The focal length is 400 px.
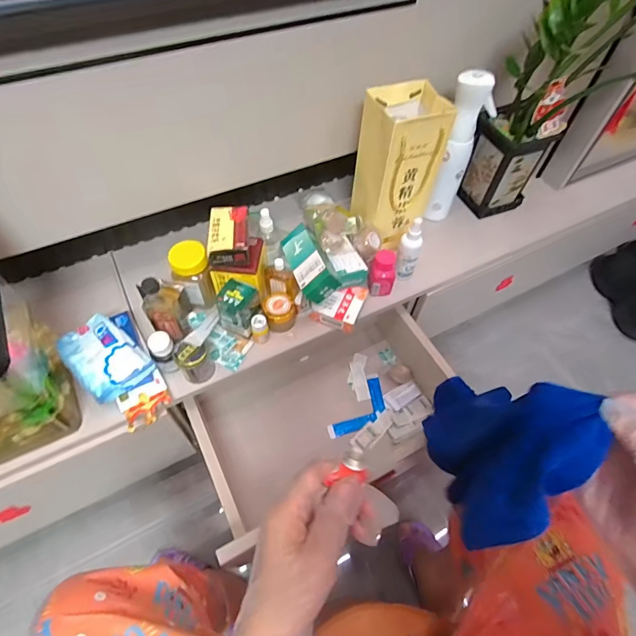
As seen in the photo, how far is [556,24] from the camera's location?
1.908 ft

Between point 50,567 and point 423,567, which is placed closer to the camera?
point 423,567

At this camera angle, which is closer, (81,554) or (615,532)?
(615,532)

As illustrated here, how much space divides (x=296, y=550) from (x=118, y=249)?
2.297 feet

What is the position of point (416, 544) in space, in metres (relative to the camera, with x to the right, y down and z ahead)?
(0.195, 0.447, 0.798)

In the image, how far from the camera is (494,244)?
0.91 m

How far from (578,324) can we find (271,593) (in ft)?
4.01

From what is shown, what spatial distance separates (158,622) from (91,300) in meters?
0.53

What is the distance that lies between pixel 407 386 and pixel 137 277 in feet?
1.89

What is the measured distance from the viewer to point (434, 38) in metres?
0.82

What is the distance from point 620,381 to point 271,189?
1.06 m

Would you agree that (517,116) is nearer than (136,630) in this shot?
No

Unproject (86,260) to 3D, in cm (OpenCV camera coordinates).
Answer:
(-44.6, -11.2, 77.7)

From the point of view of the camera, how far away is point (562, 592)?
1.330 feet

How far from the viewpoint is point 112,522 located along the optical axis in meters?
0.85

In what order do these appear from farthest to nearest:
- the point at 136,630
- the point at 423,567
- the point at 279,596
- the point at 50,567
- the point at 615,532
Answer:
the point at 50,567, the point at 423,567, the point at 136,630, the point at 615,532, the point at 279,596

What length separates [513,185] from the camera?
806 mm

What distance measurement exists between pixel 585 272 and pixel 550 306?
0.14m

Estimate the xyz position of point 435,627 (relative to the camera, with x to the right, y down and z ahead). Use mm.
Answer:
(151, 397, 517)

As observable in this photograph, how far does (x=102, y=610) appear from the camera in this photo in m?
0.40

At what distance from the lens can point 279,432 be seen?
2.751 ft

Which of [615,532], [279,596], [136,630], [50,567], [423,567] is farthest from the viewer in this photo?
[50,567]

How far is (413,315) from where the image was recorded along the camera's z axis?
826mm
